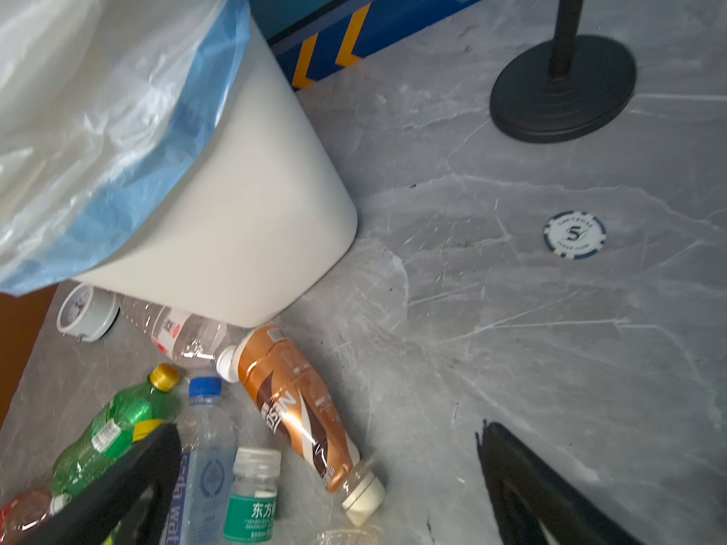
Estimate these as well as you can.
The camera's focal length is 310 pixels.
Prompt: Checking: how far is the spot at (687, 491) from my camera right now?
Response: That's 20.3 centimetres.

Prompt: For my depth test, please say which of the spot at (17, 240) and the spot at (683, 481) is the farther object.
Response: The spot at (683, 481) is further.

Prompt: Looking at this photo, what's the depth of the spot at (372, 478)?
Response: Looks like 24.0 centimetres.

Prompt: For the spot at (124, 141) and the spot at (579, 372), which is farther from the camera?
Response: I think the spot at (579, 372).

